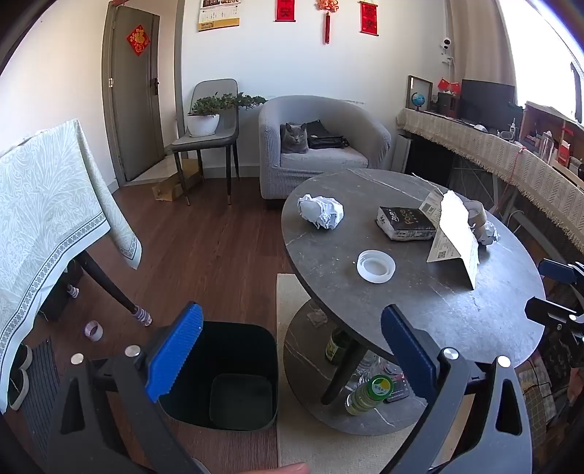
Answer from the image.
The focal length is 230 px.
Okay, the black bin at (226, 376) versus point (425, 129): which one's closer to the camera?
black bin at (226, 376)
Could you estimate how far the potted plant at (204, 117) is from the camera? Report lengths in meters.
1.156
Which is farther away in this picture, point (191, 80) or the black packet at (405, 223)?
point (191, 80)
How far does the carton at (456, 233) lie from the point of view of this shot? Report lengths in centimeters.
19.8
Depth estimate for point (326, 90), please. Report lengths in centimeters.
138.2
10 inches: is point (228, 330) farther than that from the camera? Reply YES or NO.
YES
